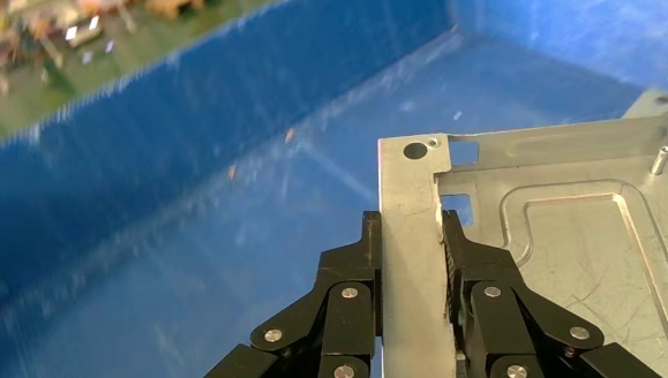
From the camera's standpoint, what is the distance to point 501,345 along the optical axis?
0.10 metres

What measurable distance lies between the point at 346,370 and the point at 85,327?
0.25 m

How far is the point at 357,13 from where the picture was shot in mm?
389

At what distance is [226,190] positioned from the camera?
355mm

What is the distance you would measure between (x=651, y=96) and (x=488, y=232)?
181mm

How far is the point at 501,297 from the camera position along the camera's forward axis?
0.11 metres

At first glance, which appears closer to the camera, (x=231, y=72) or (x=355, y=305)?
(x=355, y=305)

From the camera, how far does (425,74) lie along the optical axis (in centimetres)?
40.7

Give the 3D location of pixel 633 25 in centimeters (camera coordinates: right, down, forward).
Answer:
(20.1, -11.0, 32.6)

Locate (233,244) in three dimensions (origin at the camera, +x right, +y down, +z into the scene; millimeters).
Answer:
(-61, 35, 315)

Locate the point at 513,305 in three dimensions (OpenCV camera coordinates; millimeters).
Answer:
(41, 27, 109)

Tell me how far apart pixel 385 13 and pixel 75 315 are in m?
0.30

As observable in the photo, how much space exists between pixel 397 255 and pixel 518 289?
4.7 cm

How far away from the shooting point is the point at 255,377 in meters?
0.10

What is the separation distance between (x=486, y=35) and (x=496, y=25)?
1.4 cm

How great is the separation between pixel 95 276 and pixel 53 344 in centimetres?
4.7

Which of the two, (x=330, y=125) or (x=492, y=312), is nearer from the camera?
(x=492, y=312)

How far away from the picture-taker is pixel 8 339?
0.30 meters

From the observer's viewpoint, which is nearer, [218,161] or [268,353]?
[268,353]

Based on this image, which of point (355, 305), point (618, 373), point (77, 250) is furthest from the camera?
point (77, 250)

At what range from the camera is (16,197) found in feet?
1.01

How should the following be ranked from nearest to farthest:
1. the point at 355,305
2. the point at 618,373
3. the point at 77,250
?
the point at 618,373 → the point at 355,305 → the point at 77,250

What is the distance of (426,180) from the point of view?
0.580 ft
